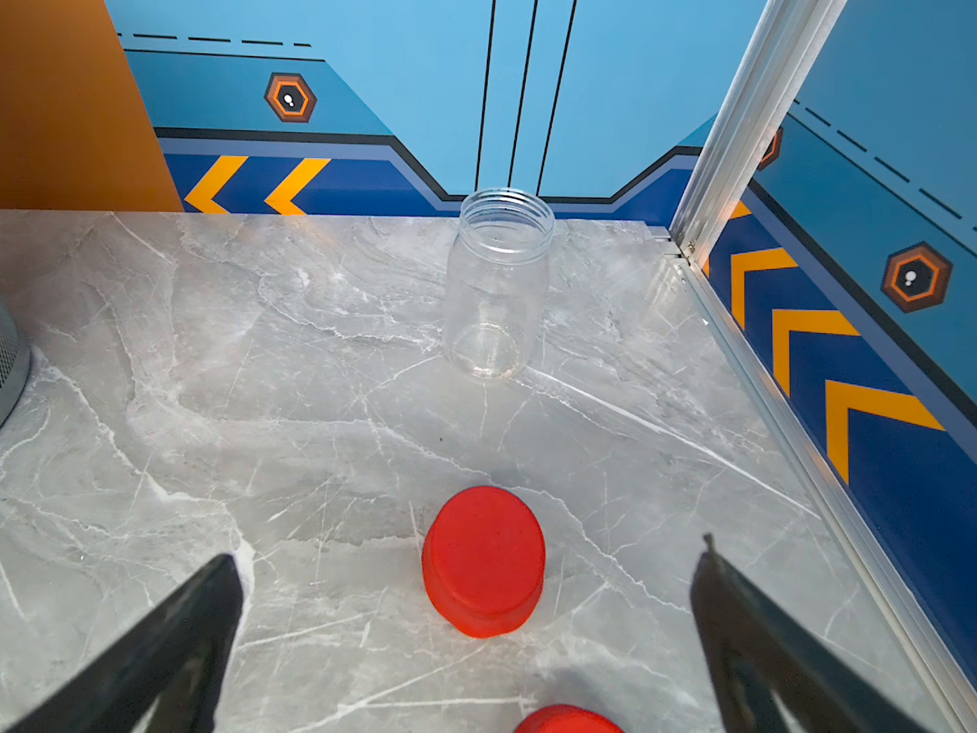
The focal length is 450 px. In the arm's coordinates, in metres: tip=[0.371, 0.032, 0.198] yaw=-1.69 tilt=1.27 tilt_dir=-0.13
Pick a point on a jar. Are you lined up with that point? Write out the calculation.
Jar: at (495, 293)
Going straight down, the gripper lands at: (443, 719)
Offset right in the image ≈ 0.023 m
Offset up in the image ≈ 0.198 m
Image right, in the arm's axes = (cos(yaw), sin(yaw)) = (cos(-1.69), sin(-1.69)) = (-0.119, -0.993)
Image up, in the arm's axes = (-sin(yaw), cos(yaw)) = (0.993, -0.119)
Move = offset right * image right + offset up * image up = 0.023 * (-0.119, -0.993) + 0.198 * (0.993, -0.119) = (0.194, -0.046) m
Target = tip + move = (0.371, 0.032) + (0.194, -0.046) = (0.565, -0.014) m
Distance to move = sqrt(0.194^2 + (-0.046)^2) = 0.199 m
Lined up (within 0.02 m)? 0.199 >= 0.02, so no
